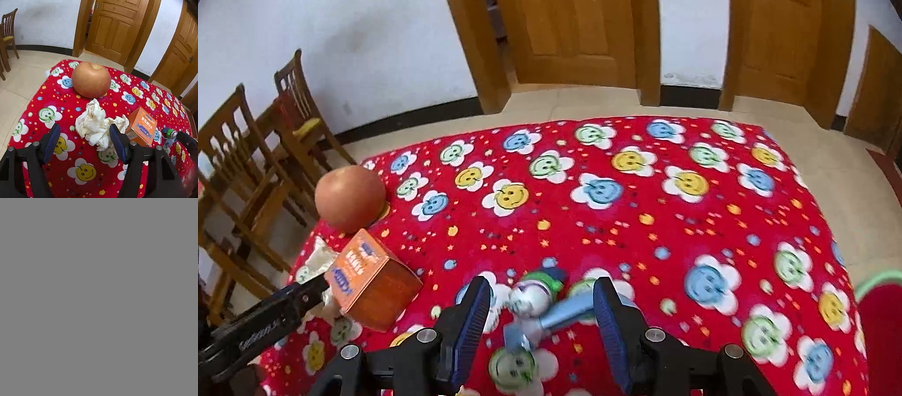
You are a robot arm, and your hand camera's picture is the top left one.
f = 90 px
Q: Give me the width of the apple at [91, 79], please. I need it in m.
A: approximately 0.072 metres
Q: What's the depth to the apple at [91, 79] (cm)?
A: approximately 14.6 centimetres
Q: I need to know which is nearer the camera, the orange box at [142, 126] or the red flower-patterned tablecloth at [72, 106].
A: the orange box
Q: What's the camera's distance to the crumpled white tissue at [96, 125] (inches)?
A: approximately 4.3 inches
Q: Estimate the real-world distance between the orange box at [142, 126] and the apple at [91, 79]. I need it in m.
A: approximately 0.104 metres
